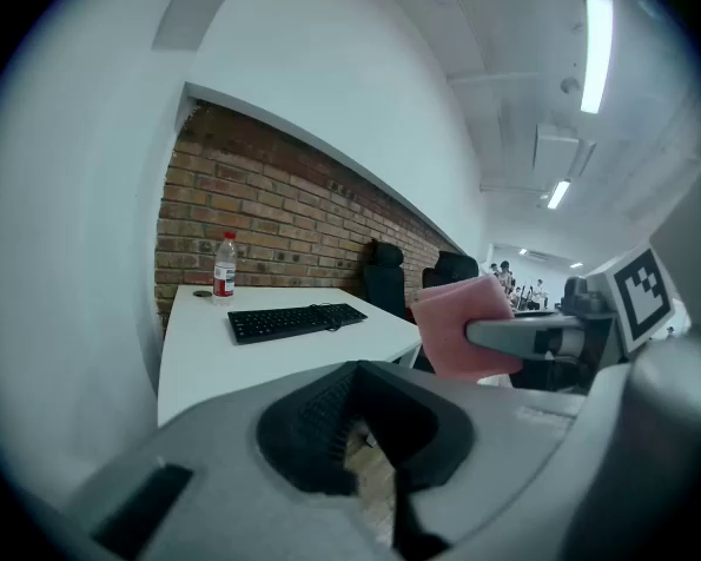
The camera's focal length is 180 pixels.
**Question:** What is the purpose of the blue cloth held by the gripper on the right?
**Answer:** The cloth is pink, not blue.

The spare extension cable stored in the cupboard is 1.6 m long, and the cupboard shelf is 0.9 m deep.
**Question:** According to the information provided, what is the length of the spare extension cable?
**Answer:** 1.6 m

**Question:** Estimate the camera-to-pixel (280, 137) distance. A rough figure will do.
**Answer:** 618 mm

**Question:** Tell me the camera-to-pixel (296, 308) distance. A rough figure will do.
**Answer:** 561 mm

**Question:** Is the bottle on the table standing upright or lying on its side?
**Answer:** Standing upright

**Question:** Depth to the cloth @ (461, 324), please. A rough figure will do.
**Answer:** 159 mm

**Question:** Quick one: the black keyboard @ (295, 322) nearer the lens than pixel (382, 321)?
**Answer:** yes

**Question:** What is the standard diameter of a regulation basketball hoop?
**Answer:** 18 inches (about 45.7 cm)

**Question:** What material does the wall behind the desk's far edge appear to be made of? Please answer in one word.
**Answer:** Brick

